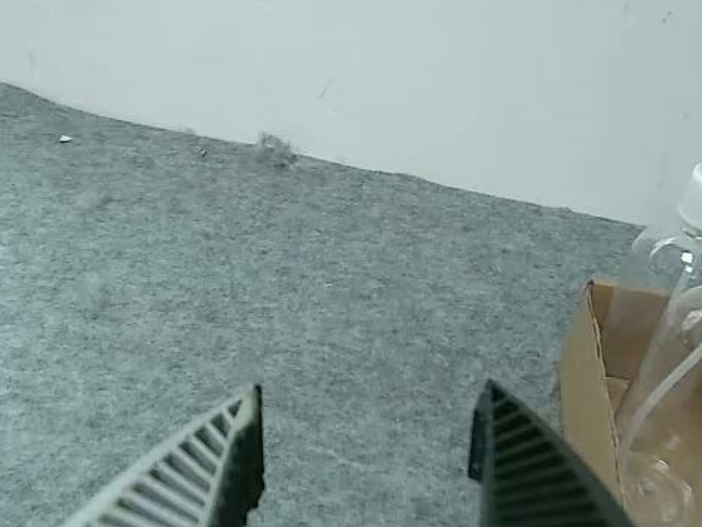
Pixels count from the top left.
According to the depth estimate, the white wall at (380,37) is 22 in from the camera.
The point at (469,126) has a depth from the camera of 22 in.
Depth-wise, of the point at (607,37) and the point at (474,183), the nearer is the point at (607,37).
